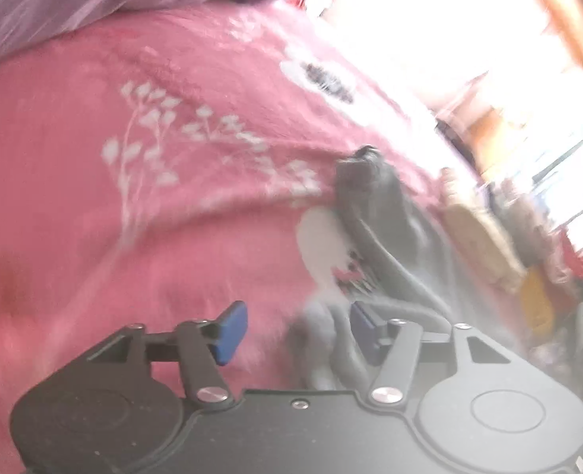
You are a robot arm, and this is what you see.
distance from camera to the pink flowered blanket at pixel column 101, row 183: 6.0 inches
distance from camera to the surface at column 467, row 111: 106.2 inches
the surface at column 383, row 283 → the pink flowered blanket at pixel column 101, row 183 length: 9.4 inches
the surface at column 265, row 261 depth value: 8.0 inches
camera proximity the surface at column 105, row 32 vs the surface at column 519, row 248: the surface at column 105, row 32
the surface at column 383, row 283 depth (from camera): 10.1 inches
